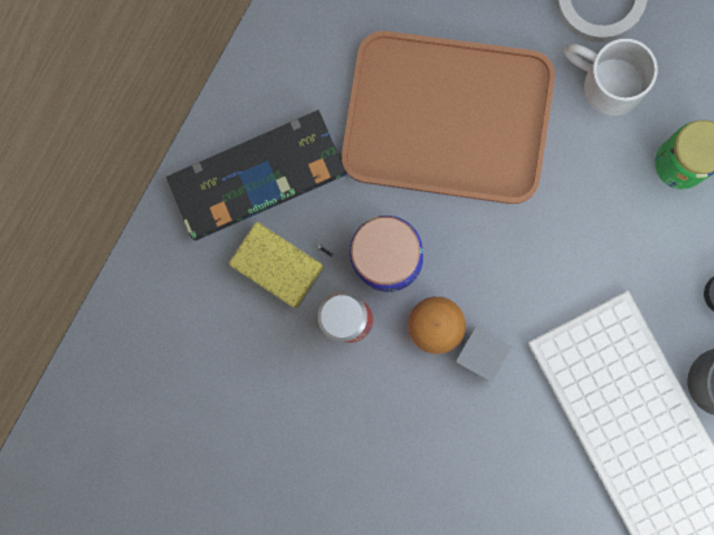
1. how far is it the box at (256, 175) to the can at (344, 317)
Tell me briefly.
Somewhere around 23 cm.
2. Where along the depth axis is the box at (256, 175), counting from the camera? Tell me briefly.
I'd say 135 cm.
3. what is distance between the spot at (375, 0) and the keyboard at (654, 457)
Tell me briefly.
Estimated: 63 cm.
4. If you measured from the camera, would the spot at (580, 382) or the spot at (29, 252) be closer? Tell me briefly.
It's the spot at (580, 382).
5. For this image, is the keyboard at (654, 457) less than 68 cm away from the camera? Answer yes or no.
No.
